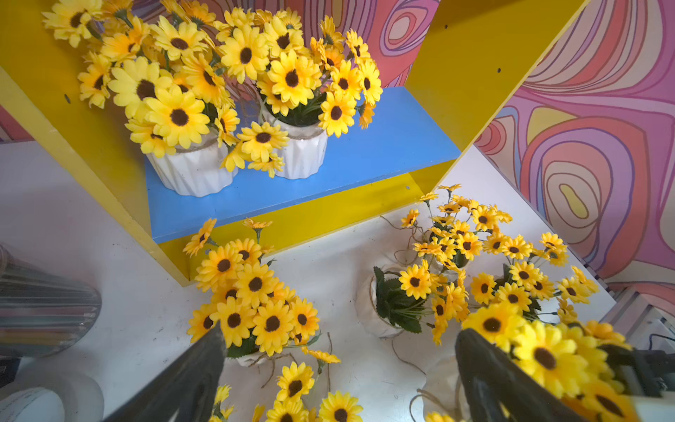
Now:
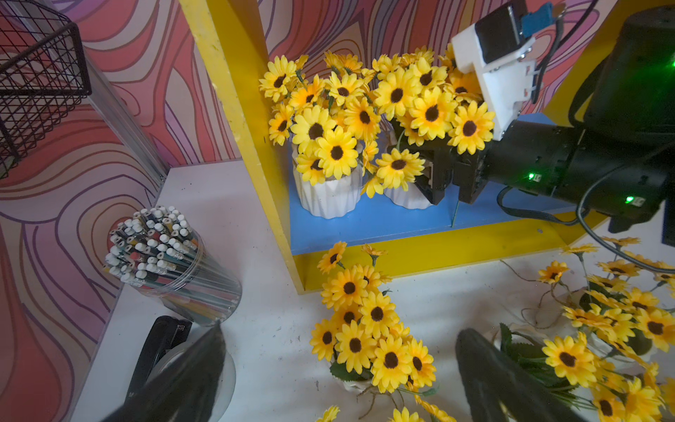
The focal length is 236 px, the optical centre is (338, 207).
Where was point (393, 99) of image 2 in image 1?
[243, 60]
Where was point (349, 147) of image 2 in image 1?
[196, 110]
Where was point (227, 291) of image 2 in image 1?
[73, 305]
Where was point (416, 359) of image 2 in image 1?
[301, 315]
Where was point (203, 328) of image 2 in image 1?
[41, 360]
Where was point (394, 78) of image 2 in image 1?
[242, 36]
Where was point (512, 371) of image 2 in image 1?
on the gripper
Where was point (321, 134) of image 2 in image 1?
[152, 94]
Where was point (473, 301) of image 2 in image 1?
[359, 254]
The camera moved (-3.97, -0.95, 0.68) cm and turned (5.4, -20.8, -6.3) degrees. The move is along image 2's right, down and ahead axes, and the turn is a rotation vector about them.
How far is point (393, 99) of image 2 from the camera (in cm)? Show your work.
In image 1: (243, 60)
Lens distortion: small, but non-square pixels can throw off triangulation
Depth by eye ≈ 20.4 cm
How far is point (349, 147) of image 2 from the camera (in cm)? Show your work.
In image 1: (196, 110)
Lens distortion: small
Corrected for the turn = (196, 110) rotated by (-5.4, 20.8, 6.3) degrees = (306, 137)
Disparity in x = 306 - 349 = -43 px
Pixels from centre = 306 - 338 = -32 px
Depth = (focal length × move right - pixels from centre × move ahead) / disparity = (236 × (-3.97) - (-32) × 0.68) / (-43) = (-936.92 - (-21.76)) / (-43) = -915.16 / (-43) = 21.3 cm
